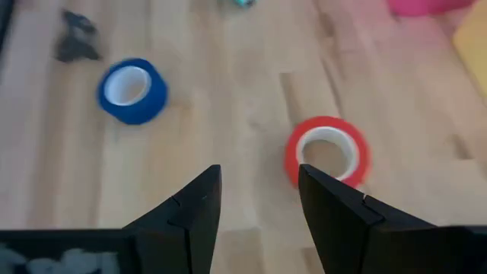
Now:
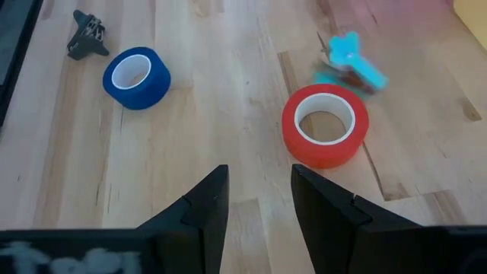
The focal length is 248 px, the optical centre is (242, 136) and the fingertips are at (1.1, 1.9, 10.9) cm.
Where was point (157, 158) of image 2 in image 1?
[155, 178]
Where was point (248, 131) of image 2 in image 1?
[248, 156]
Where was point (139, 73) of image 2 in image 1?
[135, 88]
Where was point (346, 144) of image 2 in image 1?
[348, 182]
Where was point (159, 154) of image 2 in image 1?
[155, 172]
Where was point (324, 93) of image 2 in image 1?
[328, 127]
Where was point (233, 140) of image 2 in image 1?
[233, 164]
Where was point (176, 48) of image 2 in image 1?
[174, 59]
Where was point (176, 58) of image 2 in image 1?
[175, 70]
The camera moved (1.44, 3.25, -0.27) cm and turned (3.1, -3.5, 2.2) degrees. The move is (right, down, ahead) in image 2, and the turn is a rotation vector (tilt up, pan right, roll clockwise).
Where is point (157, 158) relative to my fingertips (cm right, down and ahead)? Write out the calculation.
In image 1: (155, 178)
Lens distortion: small
Without the rotation = (155, 178) rotated by (-3.1, 3.5, -2.2) degrees = (173, 194)
Shift in y = 194 - 158 = 36 px
Pixels from centre = 194 - 136 = 58 px
Depth = (focal length * move down - pixels from centre * move ahead) / shift = (248 * 3.25 - 58 * (-0.27)) / 36 = (806 - (-15.66)) / 36 = 821.66 / 36 = 22.8 cm
Right of the camera = (x - centre x) * depth / focal length = (157 - 242) * 22.8 / 248 = -7.8 cm
Down from the camera = (y - centre y) * depth / focal length = (158 - 136) * 22.8 / 248 = 2.0 cm
Offset = (right, down, depth) - fingertips = (-7.8, 2.0, 22.8) - (1.1, 1.9, 10.9) = (-8.9, 0.1, 11.9) cm
Between the fingers? no
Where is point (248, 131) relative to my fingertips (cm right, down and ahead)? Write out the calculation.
In image 1: (248, 156)
Lens distortion: small
Without the rotation = (248, 156) rotated by (-3.1, 3.5, -2.2) degrees = (264, 169)
Shift in y = 169 - 131 = 38 px
Pixels from centre = 169 - 136 = 33 px
Depth = (focal length * move down - pixels from centre * move ahead) / shift = (248 * 3.25 - 33 * (-0.27)) / 38 = (806 - (-8.91)) / 38 = 814.91 / 38 = 21.4 cm
Right of the camera = (x - centre x) * depth / focal length = (248 - 242) * 21.4 / 248 = 0.5 cm
Down from the camera = (y - centre y) * depth / focal length = (131 - 136) * 21.4 / 248 = -0.4 cm
Offset = (right, down, depth) - fingertips = (0.5, -0.4, 21.4) - (1.1, 1.9, 10.9) = (-0.6, -2.3, 10.5) cm
Between the fingers? no
